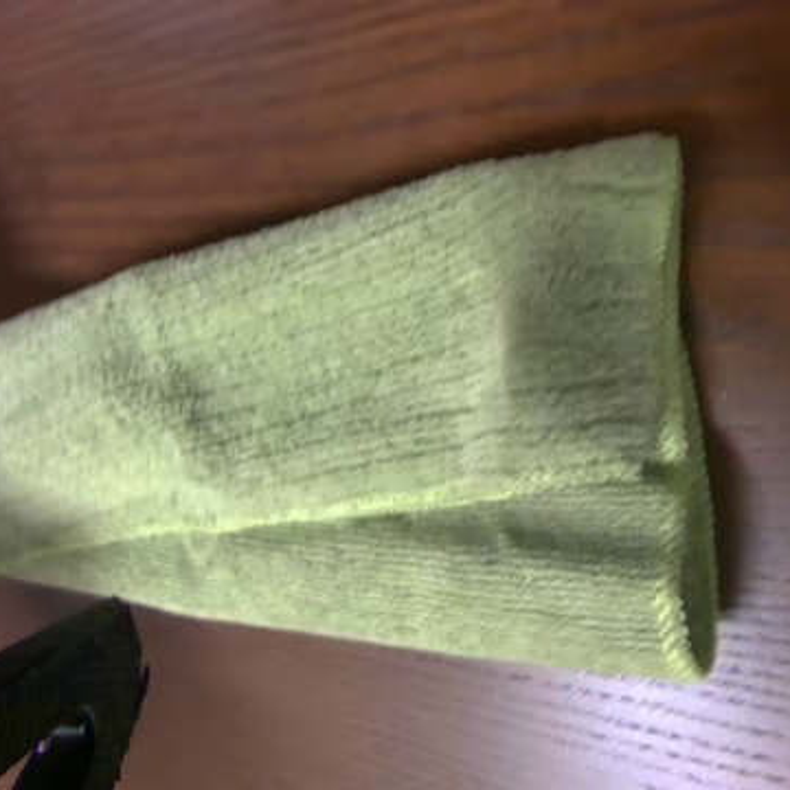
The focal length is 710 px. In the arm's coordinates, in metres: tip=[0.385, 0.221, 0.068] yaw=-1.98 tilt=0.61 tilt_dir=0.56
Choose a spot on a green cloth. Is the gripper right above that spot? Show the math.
Green cloth: at (336, 431)
Spot straight below the gripper: (618, 539)
Gap right in the picture: about -0.070 m
Gap up in the picture: about 0.016 m
Picture right, in the arm's axes = (cos(yaw), sin(yaw)) = (cos(-1.98), sin(-1.98)) = (-0.398, -0.917)
Picture up, in the arm's axes = (-sin(yaw), cos(yaw)) = (0.917, -0.398)
Move = gap right * picture right + gap up * picture up = -0.070 * (-0.398, -0.917) + 0.016 * (0.917, -0.398) = (0.043, 0.058) m
New position = tip + move = (0.385, 0.221) + (0.043, 0.058) = (0.428, 0.279) m
Length of the move = sqrt(0.043^2 + 0.058^2) = 0.072 m
Lined up (within 0.02 m)? 0.072 >= 0.02, so no
